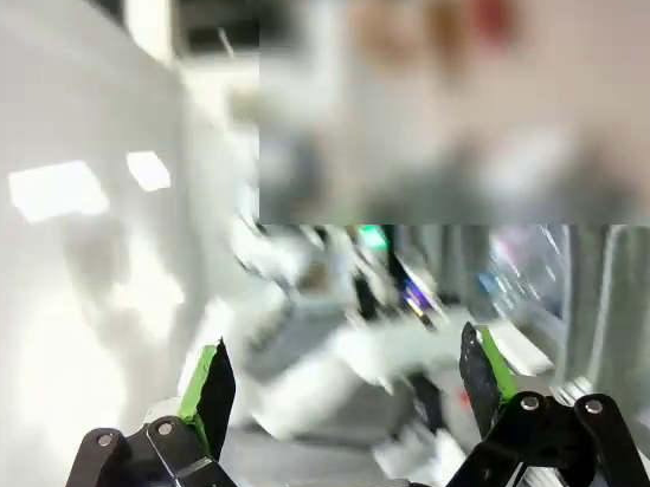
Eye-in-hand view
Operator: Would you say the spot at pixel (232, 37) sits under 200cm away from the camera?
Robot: no
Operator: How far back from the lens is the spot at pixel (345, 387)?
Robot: The distance between the lens and the spot at pixel (345, 387) is 94.5cm.
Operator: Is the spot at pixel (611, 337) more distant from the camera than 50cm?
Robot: no
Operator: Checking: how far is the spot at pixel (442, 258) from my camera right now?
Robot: The distance from the camera to the spot at pixel (442, 258) is 73.2cm.
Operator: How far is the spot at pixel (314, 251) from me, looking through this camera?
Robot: The distance from the camera to the spot at pixel (314, 251) is 100.2cm.
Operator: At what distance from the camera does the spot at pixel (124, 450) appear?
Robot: Looking through the camera, the spot at pixel (124, 450) is about 9.1cm away.
